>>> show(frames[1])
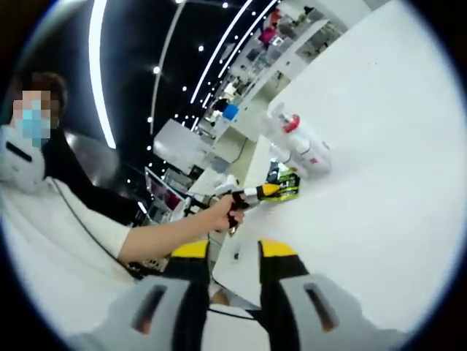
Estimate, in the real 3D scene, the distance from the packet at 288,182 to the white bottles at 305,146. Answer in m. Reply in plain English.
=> A straight line from the packet at 288,182 to the white bottles at 305,146 would be 0.14 meters long.
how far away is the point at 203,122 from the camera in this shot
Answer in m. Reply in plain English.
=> Looking through the camera, the point at 203,122 is about 5.33 meters away.
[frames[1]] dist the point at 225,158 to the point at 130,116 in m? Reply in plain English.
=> The point at 225,158 and the point at 130,116 are 2.66 meters apart.
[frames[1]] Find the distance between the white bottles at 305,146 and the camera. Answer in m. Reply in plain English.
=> The depth of the white bottles at 305,146 is 0.26 meters.
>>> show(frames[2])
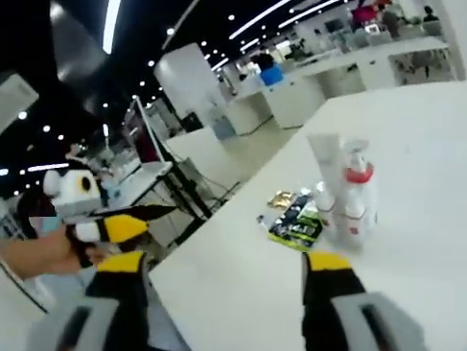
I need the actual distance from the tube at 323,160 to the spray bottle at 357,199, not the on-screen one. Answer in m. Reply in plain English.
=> distance from the tube at 323,160 to the spray bottle at 357,199 is roughly 0.08 meters
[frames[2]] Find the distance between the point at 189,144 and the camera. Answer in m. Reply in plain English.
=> Seen from the camera, the point at 189,144 lies at a depth of 2.04 meters.
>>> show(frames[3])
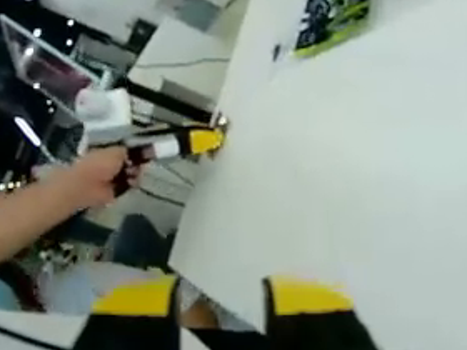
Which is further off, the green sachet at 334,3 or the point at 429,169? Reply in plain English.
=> Looking at the green sachet at 334,3 and the point at 429,169, the one further back is the green sachet at 334,3.
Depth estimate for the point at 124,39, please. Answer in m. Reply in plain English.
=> The camera's distance to the point at 124,39 comes out to 4.49 meters.
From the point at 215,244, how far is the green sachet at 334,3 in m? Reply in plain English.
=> The segment joining the point at 215,244 and the green sachet at 334,3 has a length of 0.30 meters.
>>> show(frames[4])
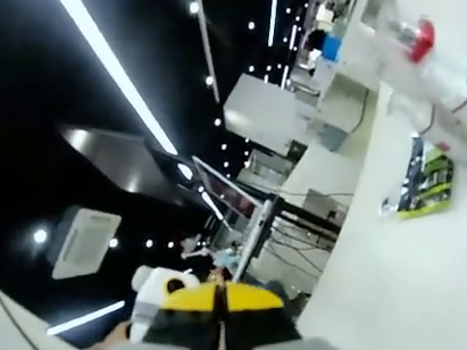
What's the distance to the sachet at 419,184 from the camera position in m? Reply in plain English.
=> The sachet at 419,184 appears at a camera distance of 0.25 meters.
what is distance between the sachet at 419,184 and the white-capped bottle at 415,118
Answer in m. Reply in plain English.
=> As the crow flies, the sachet at 419,184 to the white-capped bottle at 415,118 is 0.14 meters.
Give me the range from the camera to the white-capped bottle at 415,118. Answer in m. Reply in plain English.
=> From the viewpoint of this photo, the white-capped bottle at 415,118 is 0.17 meters away.
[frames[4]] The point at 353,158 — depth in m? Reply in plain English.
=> The range from the camera to the point at 353,158 is 3.05 meters.
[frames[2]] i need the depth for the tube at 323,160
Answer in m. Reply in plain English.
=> From the lens, the tube at 323,160 is about 0.28 meters away.
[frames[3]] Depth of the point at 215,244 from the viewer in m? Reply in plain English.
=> The point at 215,244 has a depth from the camera of 0.41 meters.
